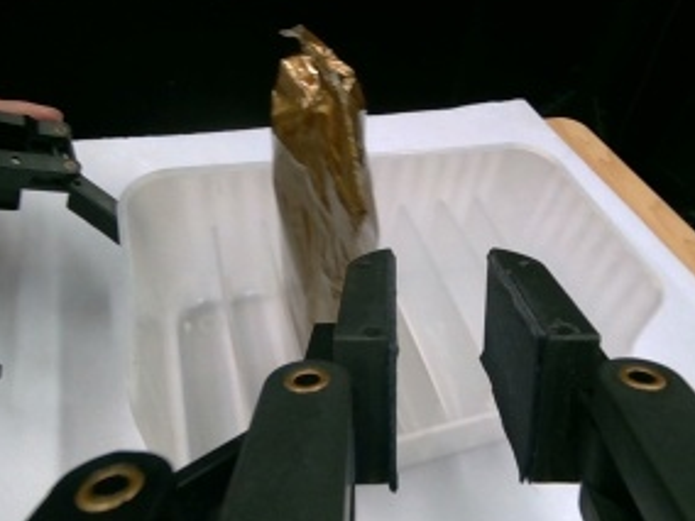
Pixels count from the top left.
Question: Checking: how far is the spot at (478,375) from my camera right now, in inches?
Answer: It's roughly 11.9 in from the lens.

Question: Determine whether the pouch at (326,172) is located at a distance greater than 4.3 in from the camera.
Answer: yep

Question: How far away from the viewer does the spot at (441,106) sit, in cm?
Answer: Close to 139.9 cm.

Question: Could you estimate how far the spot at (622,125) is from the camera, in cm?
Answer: Around 137.1 cm.

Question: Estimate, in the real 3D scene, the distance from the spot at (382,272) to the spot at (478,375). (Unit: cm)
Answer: 22.9 cm or so.

